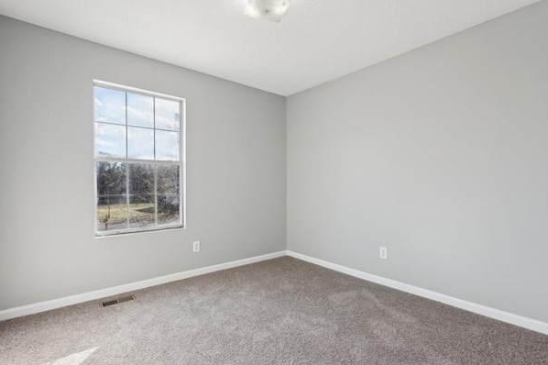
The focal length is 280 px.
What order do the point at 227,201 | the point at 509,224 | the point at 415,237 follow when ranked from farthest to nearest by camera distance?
the point at 227,201 > the point at 415,237 > the point at 509,224

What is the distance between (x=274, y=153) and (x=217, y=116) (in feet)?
3.51

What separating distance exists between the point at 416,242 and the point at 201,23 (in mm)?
2923

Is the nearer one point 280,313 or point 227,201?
point 280,313

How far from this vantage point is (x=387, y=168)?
3.19 m

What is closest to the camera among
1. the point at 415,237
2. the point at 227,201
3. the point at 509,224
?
the point at 509,224

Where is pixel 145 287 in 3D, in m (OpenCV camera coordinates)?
(-1.39, 1.13, 3.03)

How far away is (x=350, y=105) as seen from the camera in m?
3.54

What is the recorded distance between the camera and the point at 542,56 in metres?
2.19

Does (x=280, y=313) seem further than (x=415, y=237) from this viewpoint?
No

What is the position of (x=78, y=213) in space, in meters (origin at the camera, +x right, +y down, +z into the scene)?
(-1.85, 0.29, 2.64)

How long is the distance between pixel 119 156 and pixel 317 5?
236 cm

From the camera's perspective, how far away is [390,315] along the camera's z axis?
2.45 meters

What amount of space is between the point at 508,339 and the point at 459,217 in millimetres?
975

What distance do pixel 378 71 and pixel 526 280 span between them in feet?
7.80

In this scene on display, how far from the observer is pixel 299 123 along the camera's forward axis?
4.24 meters

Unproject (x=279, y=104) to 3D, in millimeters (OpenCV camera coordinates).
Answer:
(74, -1209, 4366)

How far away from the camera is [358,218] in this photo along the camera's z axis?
3467 millimetres

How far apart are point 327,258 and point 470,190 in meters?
1.89

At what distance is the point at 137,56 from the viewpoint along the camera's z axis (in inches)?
118

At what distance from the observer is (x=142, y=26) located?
7.97 ft

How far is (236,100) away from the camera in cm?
385

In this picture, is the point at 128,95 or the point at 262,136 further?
the point at 262,136
